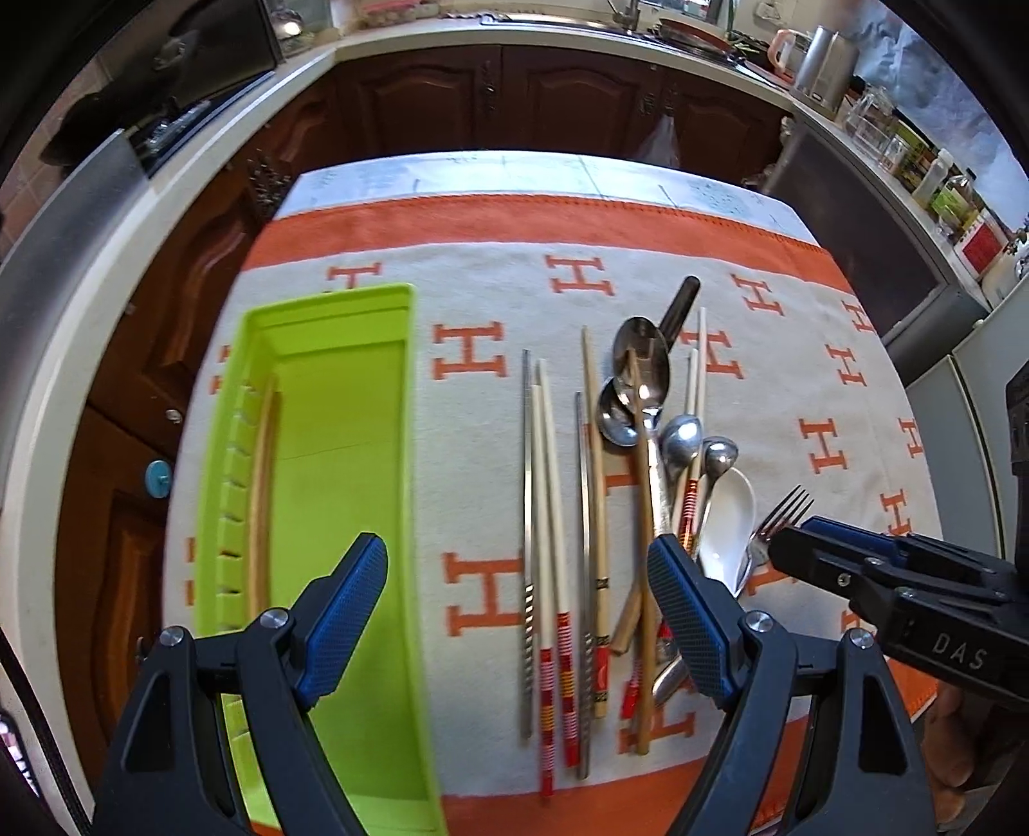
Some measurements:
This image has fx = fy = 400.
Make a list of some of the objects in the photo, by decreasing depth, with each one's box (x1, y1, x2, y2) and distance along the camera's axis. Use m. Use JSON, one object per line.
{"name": "green plastic tray", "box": [196, 285, 446, 836], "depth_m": 0.239}
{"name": "metal spoon", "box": [613, 316, 670, 411], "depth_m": 0.233}
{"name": "metal spoon", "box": [596, 378, 637, 448], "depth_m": 0.226}
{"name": "metal spoon", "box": [660, 415, 703, 484], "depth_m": 0.223}
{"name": "metal spoon", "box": [693, 436, 739, 556], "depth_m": 0.219}
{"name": "wooden chopstick", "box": [247, 373, 281, 621], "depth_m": 0.188}
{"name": "wooden chopstick", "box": [628, 349, 657, 755], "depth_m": 0.184}

